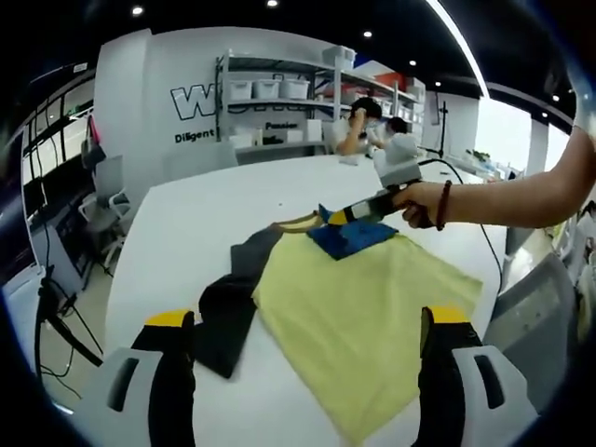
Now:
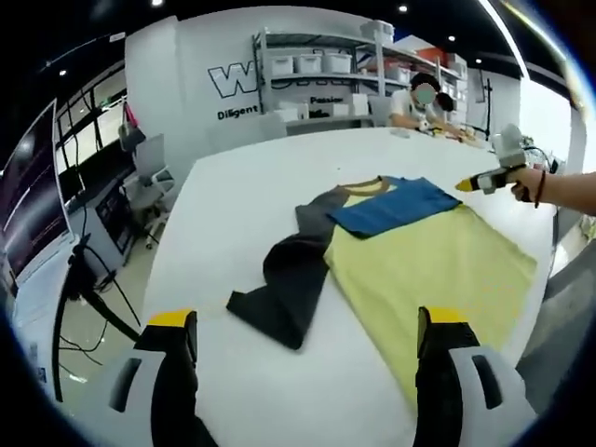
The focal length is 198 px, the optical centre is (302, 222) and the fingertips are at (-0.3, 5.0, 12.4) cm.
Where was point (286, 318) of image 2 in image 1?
[217, 352]
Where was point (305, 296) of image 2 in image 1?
[234, 334]
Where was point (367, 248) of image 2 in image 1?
[295, 286]
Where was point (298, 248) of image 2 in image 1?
[228, 289]
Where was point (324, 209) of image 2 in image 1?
[257, 248]
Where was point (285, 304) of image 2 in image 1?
[216, 340]
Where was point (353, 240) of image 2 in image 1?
[282, 279]
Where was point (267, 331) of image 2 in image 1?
[203, 362]
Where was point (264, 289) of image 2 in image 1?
[200, 325]
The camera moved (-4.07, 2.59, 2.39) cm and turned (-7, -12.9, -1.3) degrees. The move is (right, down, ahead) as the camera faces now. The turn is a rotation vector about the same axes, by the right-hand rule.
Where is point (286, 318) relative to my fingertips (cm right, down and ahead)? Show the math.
Same point in image 1: (217, 352)
Lens distortion: too large to triangulate
Depth by eye ≈ 19.2 cm
Right of the camera ≈ -1.7 cm
Down from the camera ≈ 10.1 cm
From the fingertips = (right, down, depth) − fingertips = (-1.7, 10.1, 19.2) − (-0.3, 5.0, 12.4) = (-1.4, 5.1, 6.8) cm
Is that point where the fingertips would close? no
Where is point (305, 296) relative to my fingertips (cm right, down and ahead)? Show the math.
Same point in image 1: (234, 334)
Lens distortion: too large to triangulate
Depth by eye ≈ 21.5 cm
Right of the camera ≈ 0.4 cm
Down from the camera ≈ 8.4 cm
From the fingertips = (right, down, depth) − fingertips = (0.4, 8.4, 21.5) − (-0.3, 5.0, 12.4) = (0.7, 3.4, 9.1) cm
Is that point where the fingertips would close? no
